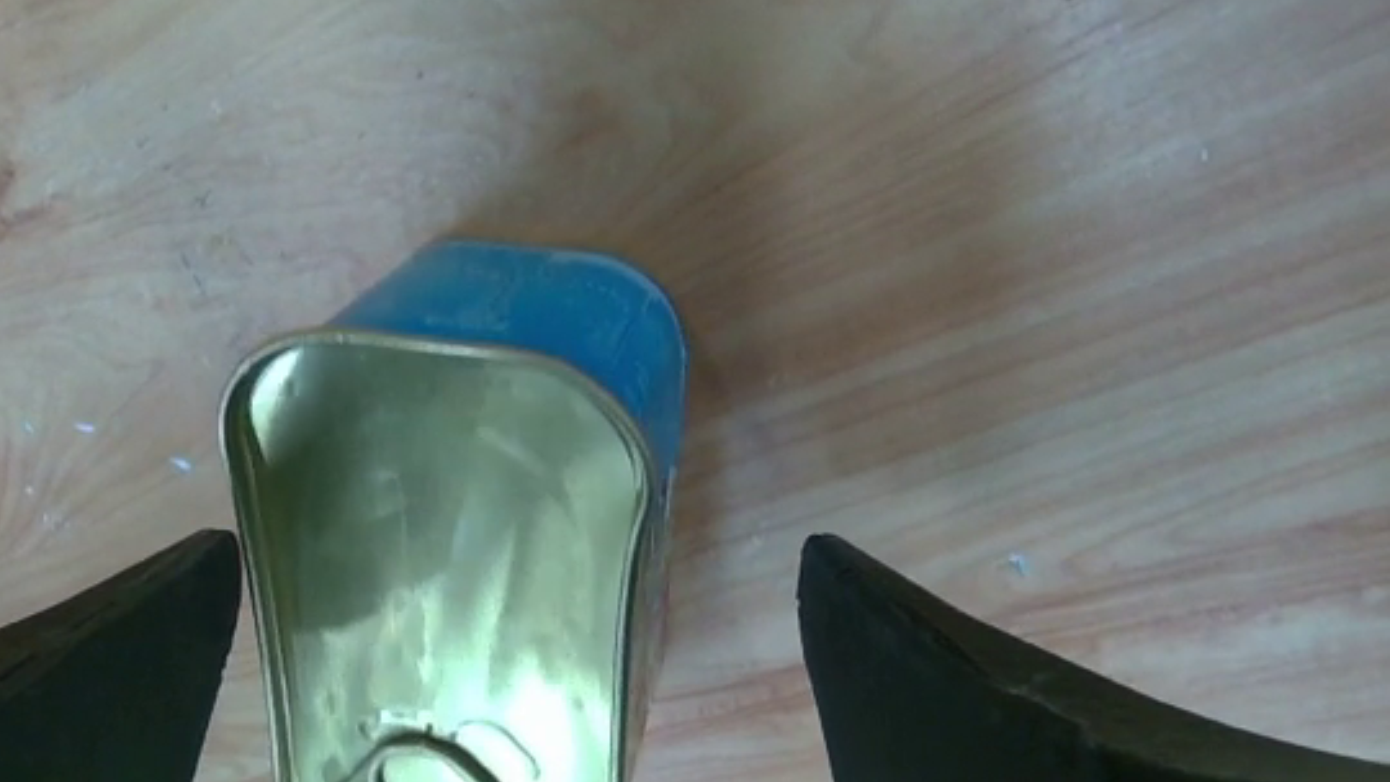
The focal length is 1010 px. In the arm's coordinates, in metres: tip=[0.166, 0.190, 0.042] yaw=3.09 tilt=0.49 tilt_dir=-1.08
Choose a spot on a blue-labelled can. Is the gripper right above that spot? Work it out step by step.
Blue-labelled can: pixel (454, 456)
Spot straight below the gripper: (515, 562)
Error right in the image ≈ -0.001 m
Error up in the image ≈ 0.027 m
Image right, in the arm's axes = (cos(yaw), sin(yaw)) = (cos(3.09), sin(3.09)) = (-0.999, 0.052)
Image up, in the arm's axes = (-sin(yaw), cos(yaw)) = (-0.052, -0.999)
Move = error right × image right + error up × image up = -0.001 × (-0.999, 0.052) + 0.027 × (-0.052, -0.999) = (0.000, -0.027) m
Target = tip + move = (0.166, 0.190) + (0.000, -0.027) = (0.166, 0.163) m
Length of the move = √(0.000² + (-0.027)²) = 0.027 m
Lined up (within 0.02 m)? 0.027 ≥ 0.02, so no
